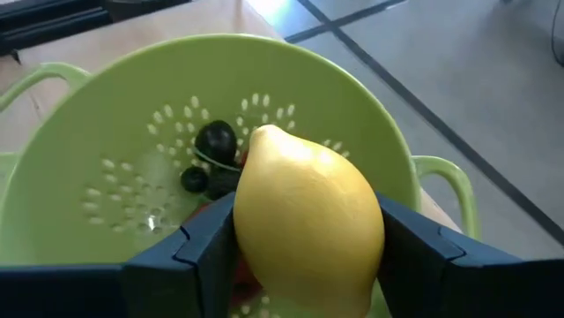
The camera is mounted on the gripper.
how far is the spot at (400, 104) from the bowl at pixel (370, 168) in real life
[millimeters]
1544
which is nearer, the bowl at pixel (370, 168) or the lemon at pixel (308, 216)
lemon
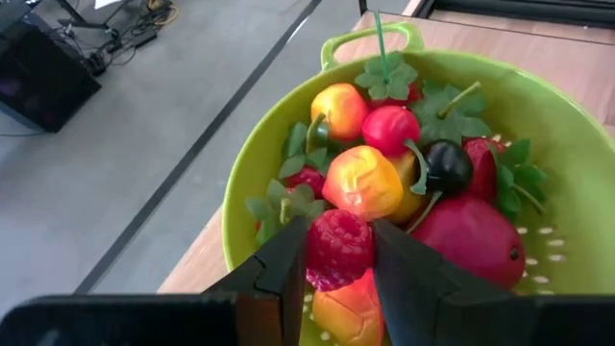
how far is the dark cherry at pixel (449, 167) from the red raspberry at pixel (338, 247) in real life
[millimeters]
67
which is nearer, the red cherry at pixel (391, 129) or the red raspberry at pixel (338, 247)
red raspberry
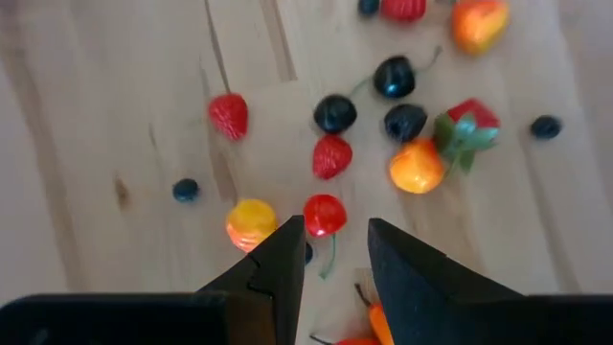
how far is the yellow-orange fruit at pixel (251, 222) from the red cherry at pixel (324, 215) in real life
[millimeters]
42
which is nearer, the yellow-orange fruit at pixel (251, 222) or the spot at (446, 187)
yellow-orange fruit at pixel (251, 222)
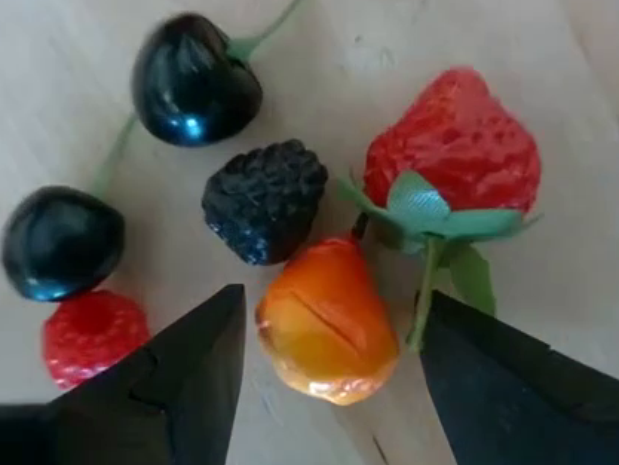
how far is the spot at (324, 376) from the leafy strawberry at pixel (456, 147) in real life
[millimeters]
47
